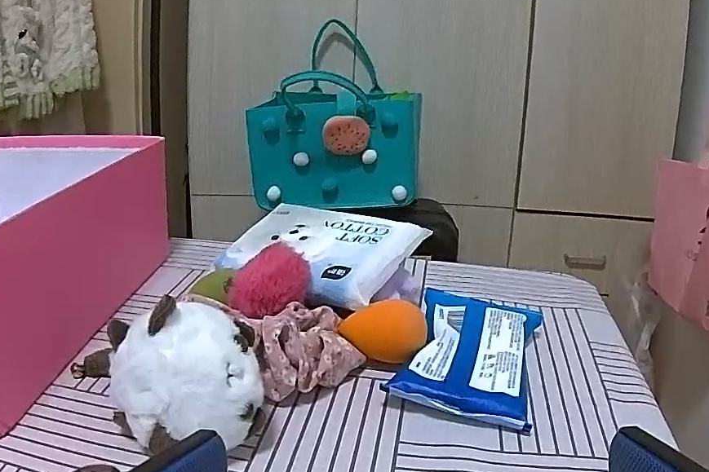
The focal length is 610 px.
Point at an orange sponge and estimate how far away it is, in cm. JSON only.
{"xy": [385, 331], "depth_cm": 37.1}
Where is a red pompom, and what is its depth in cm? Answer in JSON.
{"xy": [272, 280], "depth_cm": 36.6}
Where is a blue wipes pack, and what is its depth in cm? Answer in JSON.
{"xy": [467, 372], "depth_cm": 35.9}
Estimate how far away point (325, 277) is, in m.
0.403
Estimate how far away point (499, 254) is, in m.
1.347
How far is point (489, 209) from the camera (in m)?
1.305
